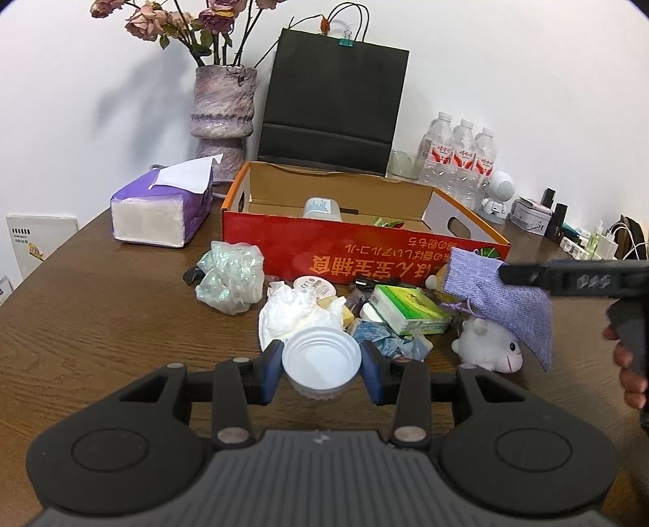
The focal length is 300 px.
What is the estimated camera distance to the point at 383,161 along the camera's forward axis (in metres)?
0.566

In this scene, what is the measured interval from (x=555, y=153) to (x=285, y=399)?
97.0 centimetres

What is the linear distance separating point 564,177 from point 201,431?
3.524 ft

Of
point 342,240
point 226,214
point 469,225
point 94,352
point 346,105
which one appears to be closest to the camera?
point 94,352

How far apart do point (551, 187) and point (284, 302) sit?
930 millimetres

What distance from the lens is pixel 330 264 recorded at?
0.300 meters

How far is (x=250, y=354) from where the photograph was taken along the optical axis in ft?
0.716

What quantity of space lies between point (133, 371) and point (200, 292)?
0.305 ft

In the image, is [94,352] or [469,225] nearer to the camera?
[94,352]

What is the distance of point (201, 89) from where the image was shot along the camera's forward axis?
46.6 cm

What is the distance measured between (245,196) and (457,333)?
320 mm

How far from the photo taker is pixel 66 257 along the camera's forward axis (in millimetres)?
275

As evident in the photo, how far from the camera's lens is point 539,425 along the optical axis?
0.171 feet

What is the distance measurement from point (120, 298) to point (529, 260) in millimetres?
666

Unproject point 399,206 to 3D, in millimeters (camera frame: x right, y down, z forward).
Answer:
(137, -119, 517)

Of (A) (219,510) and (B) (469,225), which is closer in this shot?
(A) (219,510)

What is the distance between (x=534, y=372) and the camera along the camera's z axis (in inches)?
9.27

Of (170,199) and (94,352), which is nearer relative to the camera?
(94,352)

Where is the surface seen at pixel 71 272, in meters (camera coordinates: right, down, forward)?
(-0.281, -0.001, 0.254)

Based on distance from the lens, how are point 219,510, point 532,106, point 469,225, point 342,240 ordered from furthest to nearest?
point 532,106, point 469,225, point 342,240, point 219,510

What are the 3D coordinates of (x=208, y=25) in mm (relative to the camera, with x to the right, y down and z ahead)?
(-186, -404, 343)

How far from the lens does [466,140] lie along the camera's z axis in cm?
61.6

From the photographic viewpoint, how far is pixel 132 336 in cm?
20.7
